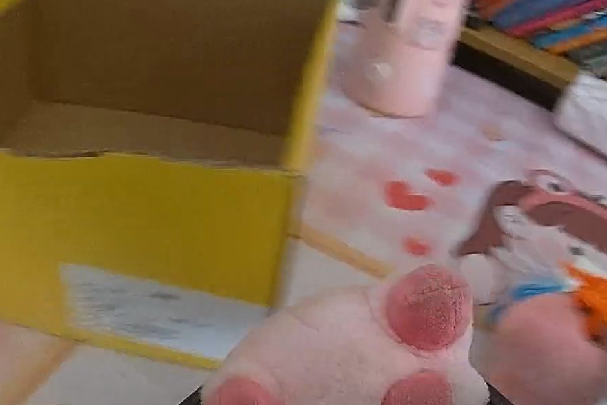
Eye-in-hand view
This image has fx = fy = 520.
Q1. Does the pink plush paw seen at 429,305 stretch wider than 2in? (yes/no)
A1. No

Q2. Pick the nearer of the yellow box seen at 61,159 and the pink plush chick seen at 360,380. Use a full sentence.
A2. Between the yellow box seen at 61,159 and the pink plush chick seen at 360,380, the lens is nearest to the pink plush chick.

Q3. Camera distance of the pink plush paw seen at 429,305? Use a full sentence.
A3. In this image, the depth of the pink plush paw seen at 429,305 is roughly 117mm.

